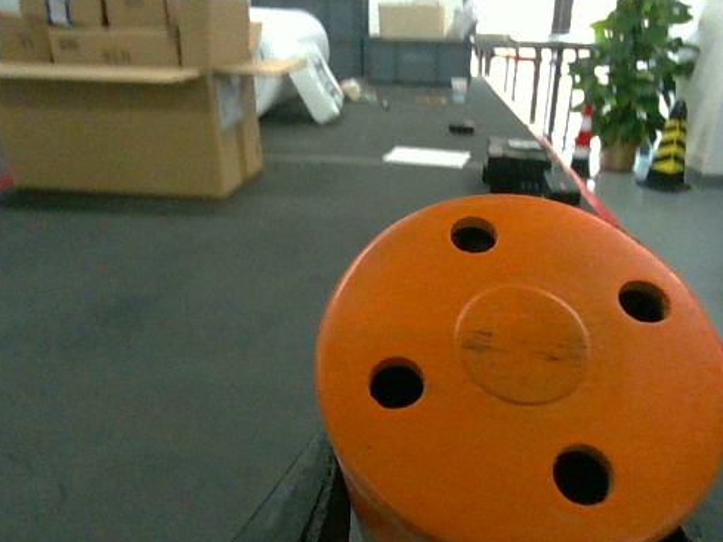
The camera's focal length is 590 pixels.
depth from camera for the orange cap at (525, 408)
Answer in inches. 2.5 inches
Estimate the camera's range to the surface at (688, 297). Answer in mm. 67 millimeters
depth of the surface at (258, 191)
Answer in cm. 129.2 centimeters
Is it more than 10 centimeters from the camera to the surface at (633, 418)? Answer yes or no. No
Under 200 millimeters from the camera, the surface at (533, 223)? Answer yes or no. Yes
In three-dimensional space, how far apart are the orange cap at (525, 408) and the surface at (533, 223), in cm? 2.3 centimeters
